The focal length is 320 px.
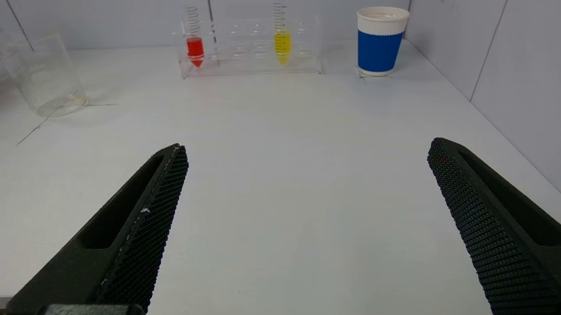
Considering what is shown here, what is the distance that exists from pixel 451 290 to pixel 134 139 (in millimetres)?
373

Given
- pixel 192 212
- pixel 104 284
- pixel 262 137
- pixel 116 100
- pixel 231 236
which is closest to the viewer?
pixel 104 284

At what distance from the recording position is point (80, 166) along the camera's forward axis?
1.180 ft

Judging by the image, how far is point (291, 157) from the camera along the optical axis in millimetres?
358

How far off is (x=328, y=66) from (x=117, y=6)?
0.445 metres

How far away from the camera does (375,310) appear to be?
0.214 m

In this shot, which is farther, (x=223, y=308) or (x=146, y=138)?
(x=146, y=138)

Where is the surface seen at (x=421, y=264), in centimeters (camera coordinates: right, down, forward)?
(10.8, 8.2, 24.3)

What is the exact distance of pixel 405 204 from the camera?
294 millimetres

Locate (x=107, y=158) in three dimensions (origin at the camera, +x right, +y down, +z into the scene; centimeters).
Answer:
(-20.0, 0.2, 37.0)

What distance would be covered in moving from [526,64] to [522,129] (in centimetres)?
7.0

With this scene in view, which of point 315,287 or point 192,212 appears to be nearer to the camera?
point 315,287

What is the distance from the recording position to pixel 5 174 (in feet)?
1.158

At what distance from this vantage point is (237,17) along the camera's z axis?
0.658 metres

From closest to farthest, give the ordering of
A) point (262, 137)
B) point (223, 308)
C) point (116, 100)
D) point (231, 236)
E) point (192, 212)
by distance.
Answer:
point (223, 308) < point (231, 236) < point (192, 212) < point (262, 137) < point (116, 100)

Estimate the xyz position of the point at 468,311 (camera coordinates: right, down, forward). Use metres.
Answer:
(0.127, 0.104, 0.211)

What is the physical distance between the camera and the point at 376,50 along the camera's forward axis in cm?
49.2

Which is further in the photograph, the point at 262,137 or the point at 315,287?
the point at 262,137

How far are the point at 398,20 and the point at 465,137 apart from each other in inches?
7.85

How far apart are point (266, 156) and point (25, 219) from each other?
0.239 metres

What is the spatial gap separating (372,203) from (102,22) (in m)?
0.668

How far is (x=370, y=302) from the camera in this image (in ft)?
0.721

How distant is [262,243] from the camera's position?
10.47 inches
